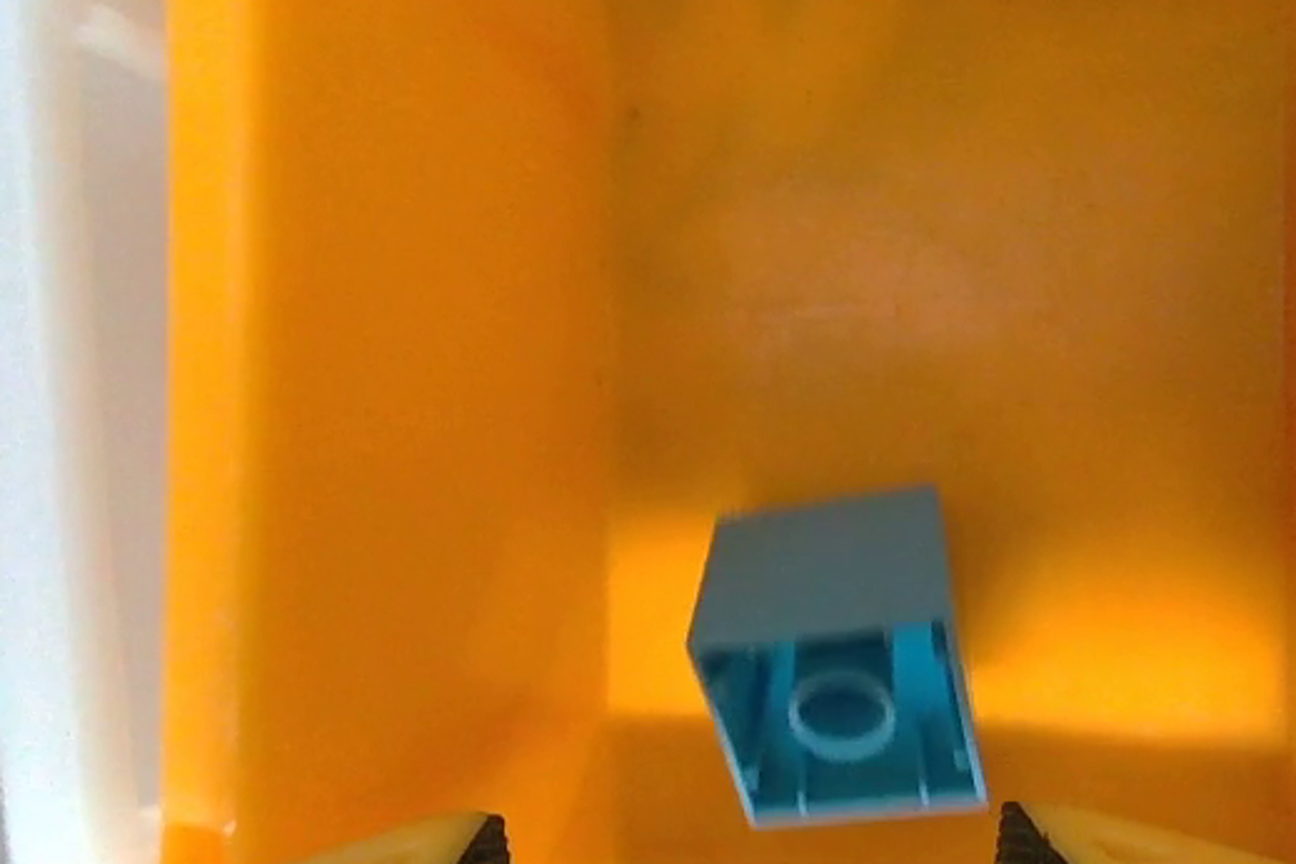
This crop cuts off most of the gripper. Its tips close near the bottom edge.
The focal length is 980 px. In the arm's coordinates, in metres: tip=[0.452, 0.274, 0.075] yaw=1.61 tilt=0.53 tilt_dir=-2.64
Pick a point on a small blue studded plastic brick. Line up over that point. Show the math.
Small blue studded plastic brick: at (835, 660)
Where the gripper would land: (809, 775)
Gap right in the image ≈ 0.004 m
Gap up in the image ≈ 0.015 m
Image right, in the arm's axes = (cos(yaw), sin(yaw)) = (cos(1.61), sin(1.61)) = (-0.039, 0.999)
Image up, in the arm's axes = (-sin(yaw), cos(yaw)) = (-0.999, -0.039)
Move = gap right · image right + gap up · image up = 0.004 · (-0.039, 0.999) + 0.015 · (-0.999, -0.039) = (-0.015, 0.003) m
Goal = tip + move = (0.452, 0.274) + (-0.015, 0.003) = (0.437, 0.277) m
Distance to move = √((-0.015)² + 0.003²) = 0.015 m
Lined up already (within 0.02 m)? 0.015 < 0.02, so yes
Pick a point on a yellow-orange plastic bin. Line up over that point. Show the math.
Yellow-orange plastic bin: at (383, 383)
Where the gripper would land: (809, 775)
Gap right in the image ≈ -0.034 m
Gap up in the image ≈ 0.046 m
Image right, in the arm's axes = (cos(yaw), sin(yaw)) = (cos(1.61), sin(1.61)) = (-0.039, 0.999)
Image up, in the arm's axes = (-sin(yaw), cos(yaw)) = (-0.999, -0.039)
Move = gap right · image right + gap up · image up = -0.034 · (-0.039, 0.999) + 0.046 · (-0.999, -0.039) = (-0.045, -0.036) m
Goal = tip + move = (0.452, 0.274) + (-0.045, -0.036) = (0.407, 0.238) m
Distance to move = √((-0.045)² + (-0.036)²) = 0.058 m
Lined up already (within 0.02 m)? 0.058 ≥ 0.02, so no
